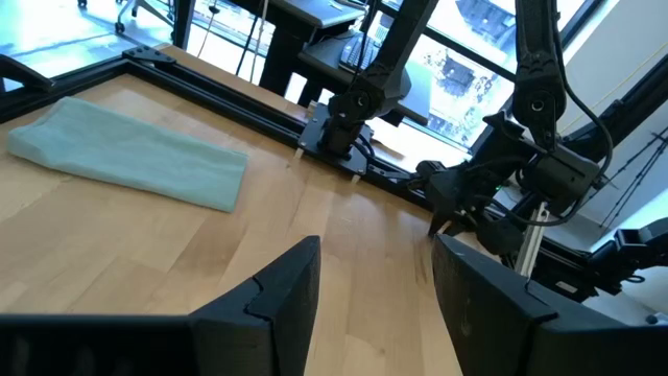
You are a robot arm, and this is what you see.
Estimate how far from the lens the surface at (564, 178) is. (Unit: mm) about 420 mm
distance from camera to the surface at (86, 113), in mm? about 407 mm
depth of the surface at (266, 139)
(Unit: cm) about 57.8 cm
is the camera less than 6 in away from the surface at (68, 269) no
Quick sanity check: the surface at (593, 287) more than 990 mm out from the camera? no
